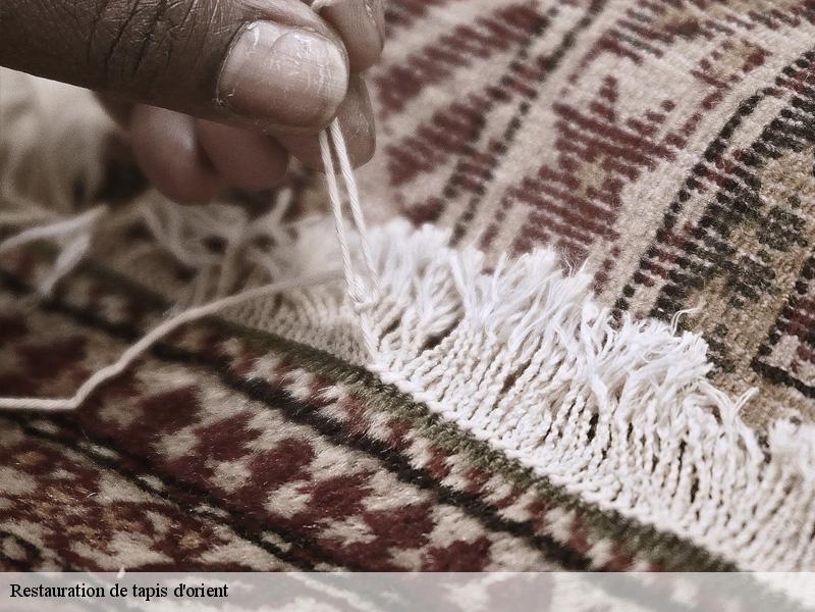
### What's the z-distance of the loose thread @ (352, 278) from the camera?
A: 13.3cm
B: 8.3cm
A: 13.3cm

